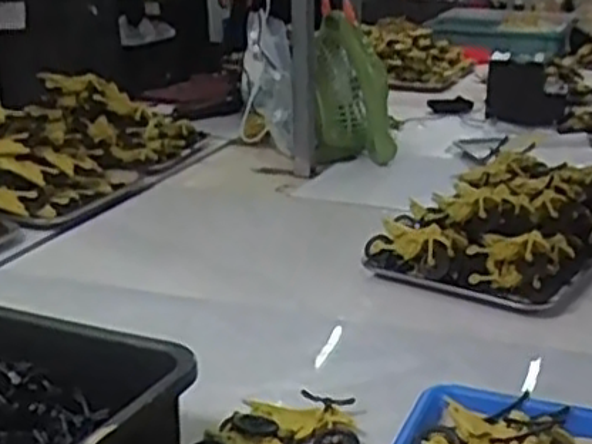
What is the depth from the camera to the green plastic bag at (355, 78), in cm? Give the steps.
Edge pixels: (338, 11), (340, 160)
Real span across the line of sight ≈ 26.5 cm
Span in the image = sqrt((340 - 338)^2 + (160 - 11)^2) = 149 px
Focal length ≈ 850 px
Depth = focal length * real span / span in the image = 850 * 26.5 / 149 = 151.2 cm
